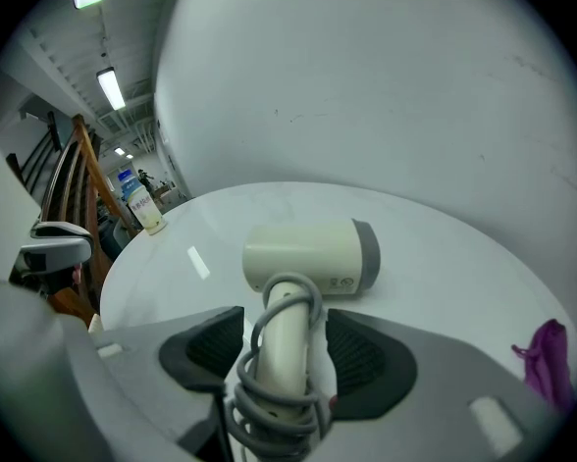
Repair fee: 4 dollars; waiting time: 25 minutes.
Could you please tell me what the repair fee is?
The repair fee is 4 dollars.
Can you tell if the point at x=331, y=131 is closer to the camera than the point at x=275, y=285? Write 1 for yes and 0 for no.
0
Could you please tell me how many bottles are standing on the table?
There is one bottle on the table.
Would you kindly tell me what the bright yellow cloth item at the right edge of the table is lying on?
It's purple, not yellow, and lies on the white table.
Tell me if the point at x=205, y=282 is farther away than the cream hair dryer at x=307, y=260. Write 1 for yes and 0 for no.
1
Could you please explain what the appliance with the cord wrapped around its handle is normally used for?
It is normally used for drying hair with blown air.
